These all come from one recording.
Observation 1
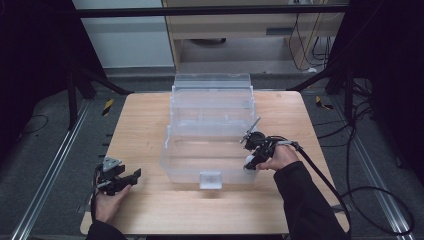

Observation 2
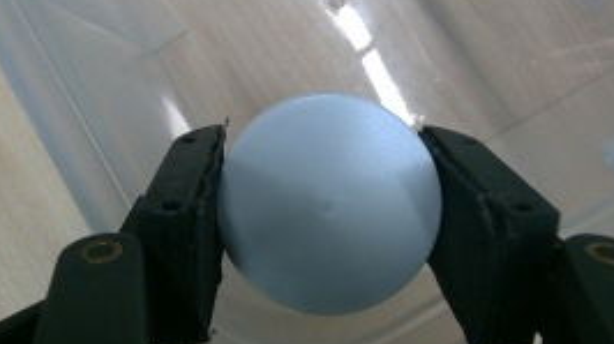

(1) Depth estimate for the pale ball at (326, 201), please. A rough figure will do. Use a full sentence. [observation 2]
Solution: The photo places the pale ball at (326, 201) at a depth of 83 millimeters.
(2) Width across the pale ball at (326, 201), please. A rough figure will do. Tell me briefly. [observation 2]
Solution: Width-wise, the pale ball at (326, 201) comes in at 38 millimeters.
